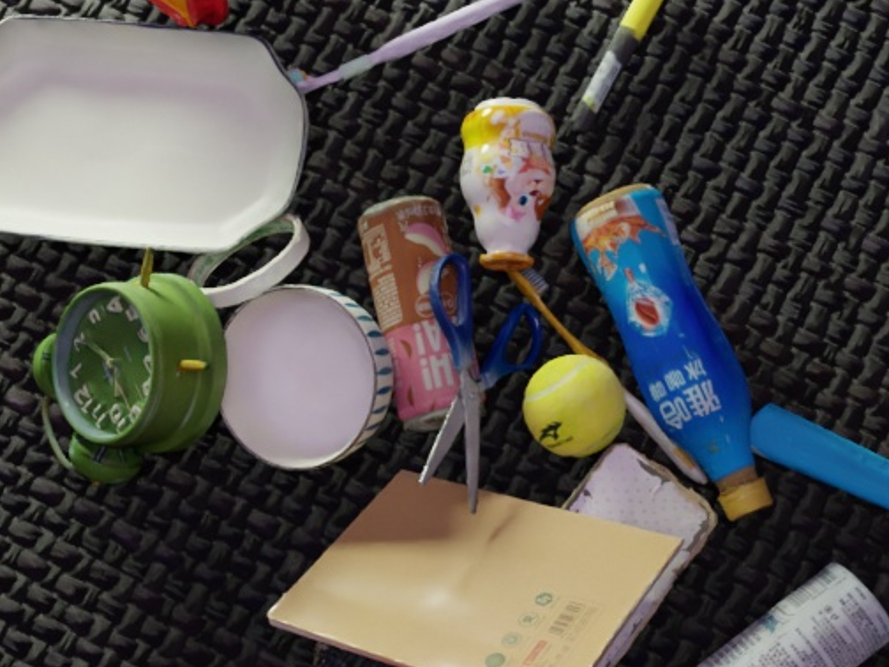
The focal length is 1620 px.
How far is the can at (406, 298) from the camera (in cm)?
105.2
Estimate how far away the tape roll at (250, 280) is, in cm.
106.1
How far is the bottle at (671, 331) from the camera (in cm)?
102.8
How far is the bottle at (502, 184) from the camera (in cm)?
106.3
